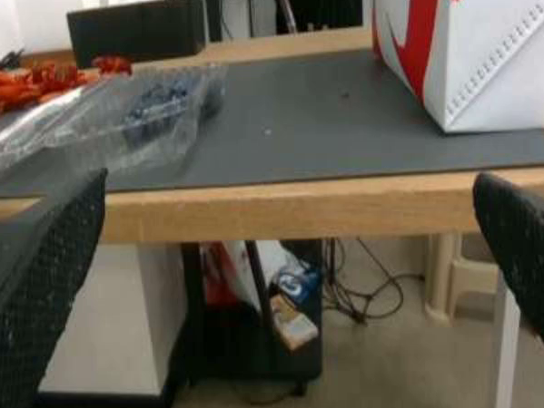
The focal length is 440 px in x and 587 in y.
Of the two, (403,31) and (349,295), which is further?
(349,295)

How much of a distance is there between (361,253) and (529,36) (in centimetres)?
154.2

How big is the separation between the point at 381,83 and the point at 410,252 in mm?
1432

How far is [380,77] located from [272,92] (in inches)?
4.54

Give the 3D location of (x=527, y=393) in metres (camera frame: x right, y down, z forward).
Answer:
(0.679, 0.378, 1.233)

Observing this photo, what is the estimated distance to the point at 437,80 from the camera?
12.16 inches

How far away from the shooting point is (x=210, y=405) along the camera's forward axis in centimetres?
125.2

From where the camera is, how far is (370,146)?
12.07 inches

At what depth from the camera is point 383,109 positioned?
376mm

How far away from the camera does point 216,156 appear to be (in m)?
0.327

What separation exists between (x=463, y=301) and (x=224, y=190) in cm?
146.4

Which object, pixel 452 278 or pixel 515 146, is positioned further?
pixel 452 278

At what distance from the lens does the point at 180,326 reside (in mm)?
1393

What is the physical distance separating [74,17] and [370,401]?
1014mm

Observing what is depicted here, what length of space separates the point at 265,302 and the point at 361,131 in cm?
99.4

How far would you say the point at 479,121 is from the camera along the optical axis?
0.303 metres

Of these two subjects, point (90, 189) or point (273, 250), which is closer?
point (90, 189)

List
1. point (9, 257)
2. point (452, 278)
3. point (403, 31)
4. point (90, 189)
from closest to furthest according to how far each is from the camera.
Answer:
point (9, 257) < point (90, 189) < point (403, 31) < point (452, 278)

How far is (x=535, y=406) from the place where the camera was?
3.941 ft

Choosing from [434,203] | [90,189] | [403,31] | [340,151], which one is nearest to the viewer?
[90,189]

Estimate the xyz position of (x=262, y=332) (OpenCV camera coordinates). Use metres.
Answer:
(-0.027, 0.288, 1.350)

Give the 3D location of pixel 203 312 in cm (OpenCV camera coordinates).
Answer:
(-20.5, 24.5, 134.9)

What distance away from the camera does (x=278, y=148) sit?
1.062ft
